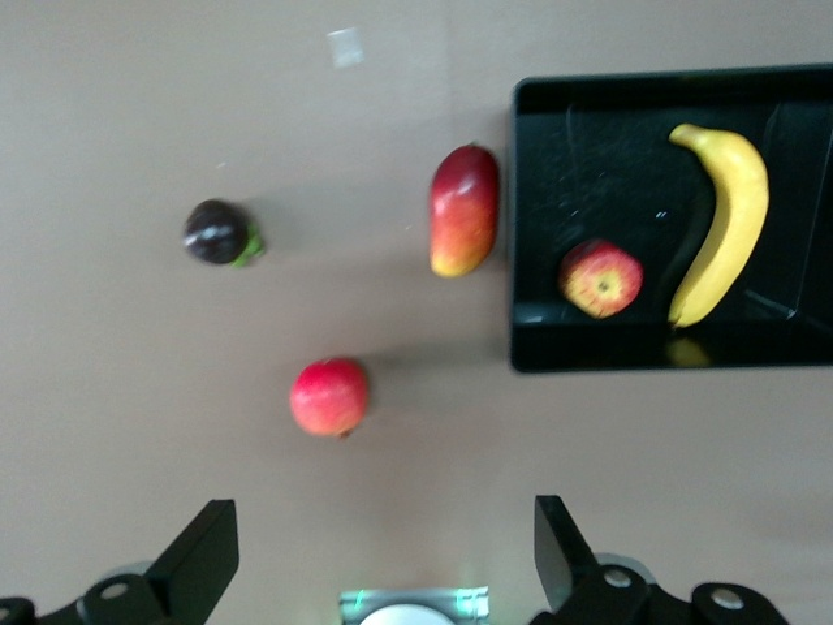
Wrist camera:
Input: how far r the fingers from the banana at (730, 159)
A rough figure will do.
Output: approx. 448 mm
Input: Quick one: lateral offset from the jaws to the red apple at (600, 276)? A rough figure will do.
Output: right by 172 mm
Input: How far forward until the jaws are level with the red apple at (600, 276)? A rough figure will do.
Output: approx. 296 mm
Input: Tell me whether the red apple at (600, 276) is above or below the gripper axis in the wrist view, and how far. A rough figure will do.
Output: up by 74 mm
